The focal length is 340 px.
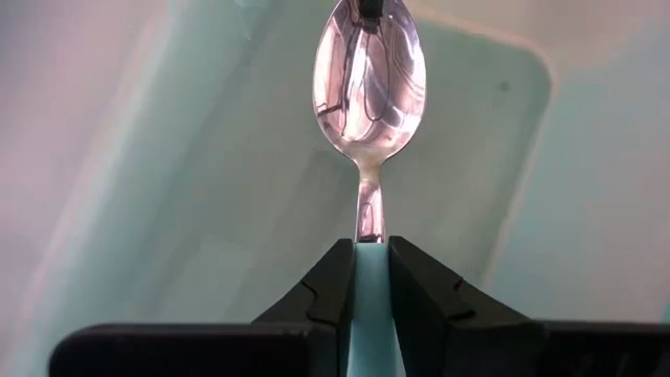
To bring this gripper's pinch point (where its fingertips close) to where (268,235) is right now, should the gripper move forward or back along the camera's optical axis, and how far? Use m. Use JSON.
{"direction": "forward", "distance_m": 0.027}

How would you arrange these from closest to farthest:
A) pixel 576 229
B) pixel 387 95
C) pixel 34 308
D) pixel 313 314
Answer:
1. pixel 313 314
2. pixel 387 95
3. pixel 576 229
4. pixel 34 308

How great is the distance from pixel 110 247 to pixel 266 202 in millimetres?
72

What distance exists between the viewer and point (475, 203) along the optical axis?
0.13 metres

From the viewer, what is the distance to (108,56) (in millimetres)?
154

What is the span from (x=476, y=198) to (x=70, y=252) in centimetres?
17.3

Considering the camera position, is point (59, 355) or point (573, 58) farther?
point (573, 58)

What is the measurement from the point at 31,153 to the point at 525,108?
0.705ft

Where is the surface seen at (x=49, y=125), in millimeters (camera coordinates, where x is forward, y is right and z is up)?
(155, -133, 31)

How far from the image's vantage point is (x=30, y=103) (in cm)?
15.7

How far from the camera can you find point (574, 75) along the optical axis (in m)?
0.13

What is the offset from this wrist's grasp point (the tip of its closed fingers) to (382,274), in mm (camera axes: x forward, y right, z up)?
(-19, 2, -3)

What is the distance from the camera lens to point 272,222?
0.14m

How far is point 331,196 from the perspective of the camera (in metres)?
0.14

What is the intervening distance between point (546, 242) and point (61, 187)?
0.20 m

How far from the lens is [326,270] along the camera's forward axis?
0.08m

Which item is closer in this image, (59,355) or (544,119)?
(59,355)

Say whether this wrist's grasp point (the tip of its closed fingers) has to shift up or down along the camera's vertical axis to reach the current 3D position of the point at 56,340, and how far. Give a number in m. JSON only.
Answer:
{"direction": "down", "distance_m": 0.045}

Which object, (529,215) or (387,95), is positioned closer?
(387,95)

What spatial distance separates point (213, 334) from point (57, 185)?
164 millimetres

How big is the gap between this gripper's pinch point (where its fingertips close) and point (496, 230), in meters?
0.05

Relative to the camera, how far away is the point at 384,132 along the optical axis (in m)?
0.10

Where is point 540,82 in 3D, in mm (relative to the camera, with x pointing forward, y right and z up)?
(129, 78, 42)

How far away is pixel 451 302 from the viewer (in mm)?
65

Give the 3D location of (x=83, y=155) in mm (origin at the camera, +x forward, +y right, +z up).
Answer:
(151, -115, 16)

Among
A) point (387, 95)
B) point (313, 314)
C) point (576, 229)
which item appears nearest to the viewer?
point (313, 314)

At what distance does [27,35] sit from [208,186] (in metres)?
0.12
